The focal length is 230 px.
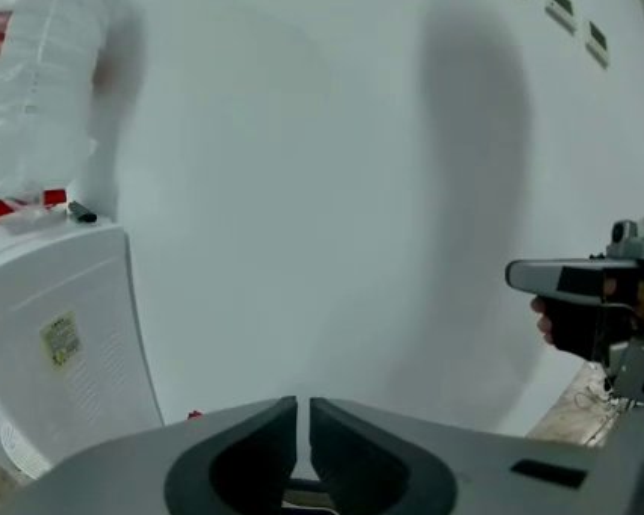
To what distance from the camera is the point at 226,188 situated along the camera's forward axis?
0.30 metres

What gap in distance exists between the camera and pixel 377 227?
0.32 m

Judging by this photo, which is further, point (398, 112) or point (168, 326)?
point (168, 326)

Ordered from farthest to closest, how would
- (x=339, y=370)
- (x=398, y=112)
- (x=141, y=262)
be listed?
(x=339, y=370)
(x=141, y=262)
(x=398, y=112)

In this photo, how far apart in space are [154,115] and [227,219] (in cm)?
19.9

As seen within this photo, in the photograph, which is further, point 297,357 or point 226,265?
point 297,357

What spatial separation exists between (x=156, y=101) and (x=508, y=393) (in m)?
0.94

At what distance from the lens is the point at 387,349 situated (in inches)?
15.12

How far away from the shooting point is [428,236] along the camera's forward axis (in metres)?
0.33

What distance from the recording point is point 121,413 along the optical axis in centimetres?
28.9

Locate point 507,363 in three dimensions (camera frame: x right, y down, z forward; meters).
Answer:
(0.423, 0.224, 0.407)

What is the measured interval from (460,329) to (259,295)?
1.195ft

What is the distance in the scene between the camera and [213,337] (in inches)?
14.61

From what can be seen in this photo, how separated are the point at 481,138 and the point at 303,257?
32.1 centimetres

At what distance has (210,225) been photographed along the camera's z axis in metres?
0.32

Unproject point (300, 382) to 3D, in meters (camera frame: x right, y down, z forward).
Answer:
(-0.041, 0.246, 0.404)

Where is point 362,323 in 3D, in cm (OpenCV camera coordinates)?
(6.8, 11.0, 36.7)

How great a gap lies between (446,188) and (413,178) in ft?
0.17

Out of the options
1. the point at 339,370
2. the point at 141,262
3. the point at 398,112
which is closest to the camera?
the point at 398,112

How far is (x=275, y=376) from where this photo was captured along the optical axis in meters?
0.40

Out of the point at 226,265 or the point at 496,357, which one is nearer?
the point at 226,265

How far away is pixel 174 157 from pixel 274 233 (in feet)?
0.61

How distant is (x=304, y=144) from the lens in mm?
292
